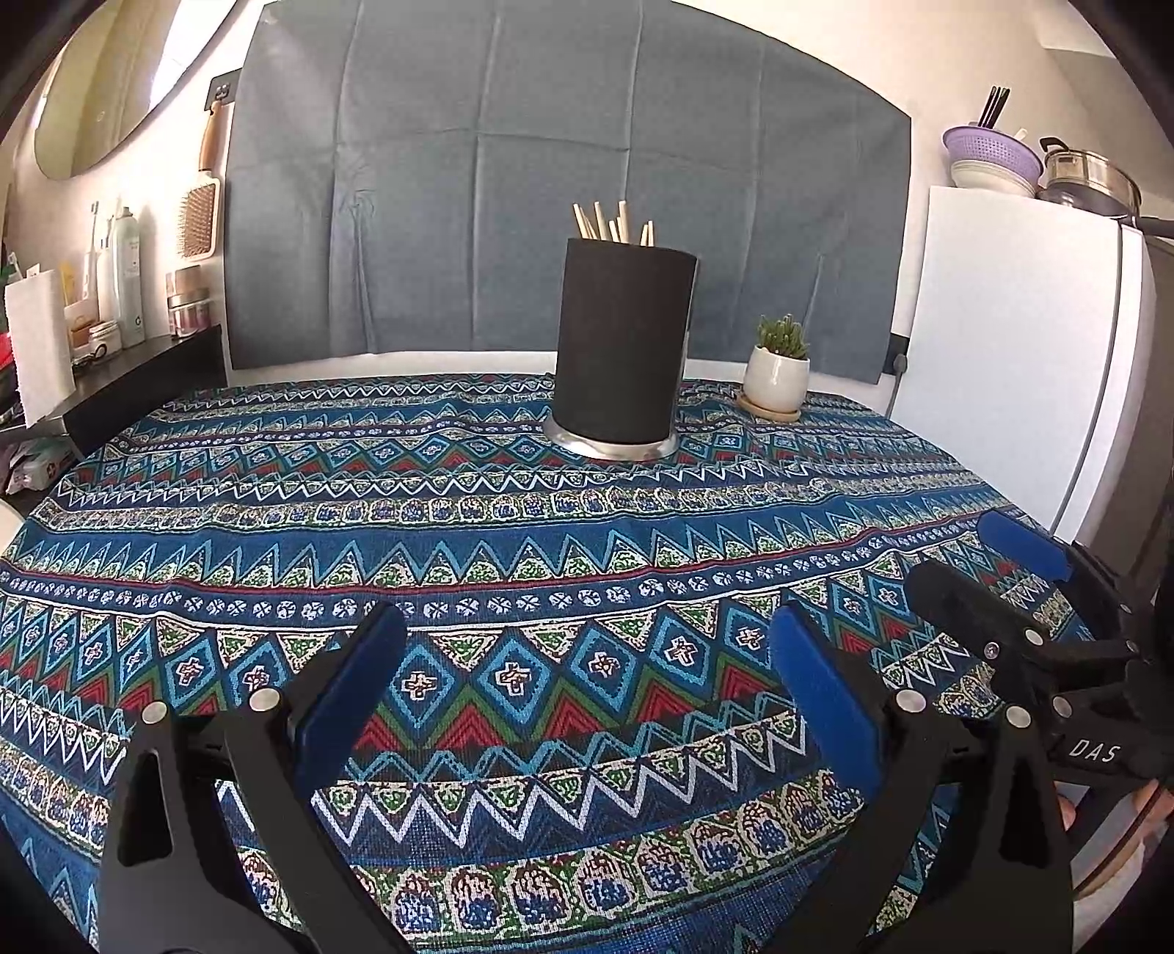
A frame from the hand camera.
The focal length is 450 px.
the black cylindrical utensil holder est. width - 9.9 cm
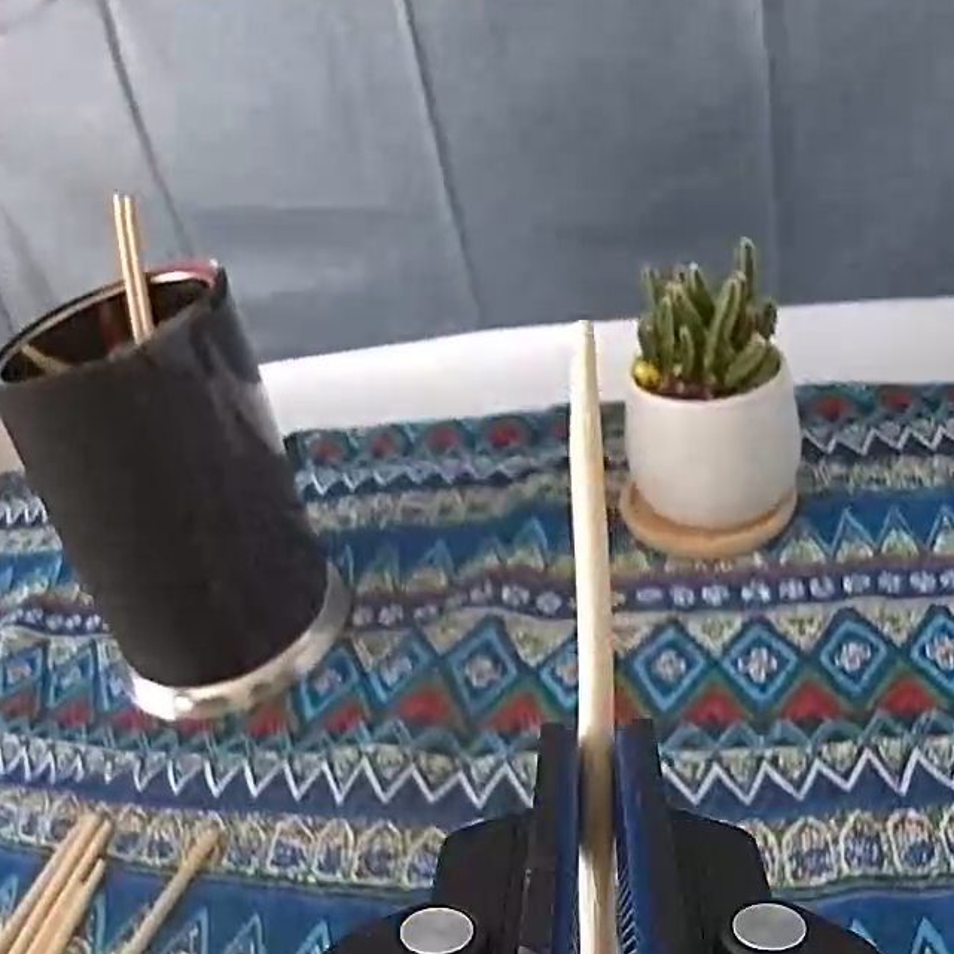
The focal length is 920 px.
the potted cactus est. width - 6.7 cm
